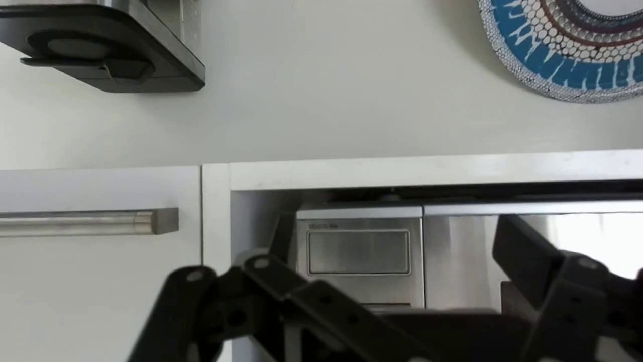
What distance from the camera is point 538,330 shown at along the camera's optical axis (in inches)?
3.07

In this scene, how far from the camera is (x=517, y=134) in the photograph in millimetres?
617

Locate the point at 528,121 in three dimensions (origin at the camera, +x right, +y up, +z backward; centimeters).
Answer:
(34.1, 10.1, -61.7)

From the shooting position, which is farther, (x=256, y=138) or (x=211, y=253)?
(x=256, y=138)

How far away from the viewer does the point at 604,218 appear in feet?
0.752

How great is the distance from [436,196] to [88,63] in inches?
17.68

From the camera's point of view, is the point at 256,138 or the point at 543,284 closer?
the point at 543,284

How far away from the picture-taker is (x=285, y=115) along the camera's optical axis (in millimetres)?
620

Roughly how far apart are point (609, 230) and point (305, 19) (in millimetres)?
538

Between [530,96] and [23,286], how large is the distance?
69.4cm

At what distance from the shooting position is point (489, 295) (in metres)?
0.244

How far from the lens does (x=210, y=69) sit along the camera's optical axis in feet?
2.046

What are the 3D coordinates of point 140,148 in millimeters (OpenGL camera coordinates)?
(-314, 57, -631)

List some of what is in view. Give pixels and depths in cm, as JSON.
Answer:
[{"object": "blank rectangular button", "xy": [357, 252], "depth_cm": 24.9}]

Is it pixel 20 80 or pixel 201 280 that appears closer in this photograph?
pixel 201 280

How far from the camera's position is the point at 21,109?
63.8 centimetres

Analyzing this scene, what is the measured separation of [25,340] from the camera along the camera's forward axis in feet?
0.828

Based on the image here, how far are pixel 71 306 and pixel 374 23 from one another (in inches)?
22.47
